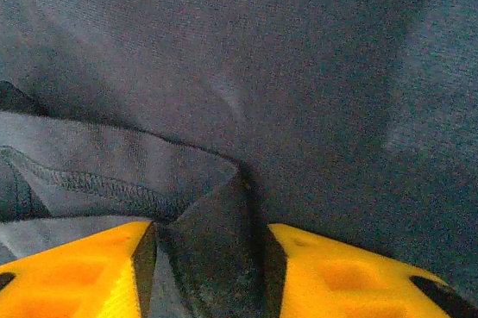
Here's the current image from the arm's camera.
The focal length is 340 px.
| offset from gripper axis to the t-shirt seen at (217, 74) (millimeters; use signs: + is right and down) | [2, -42] |
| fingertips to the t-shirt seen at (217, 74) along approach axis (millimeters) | 16 |
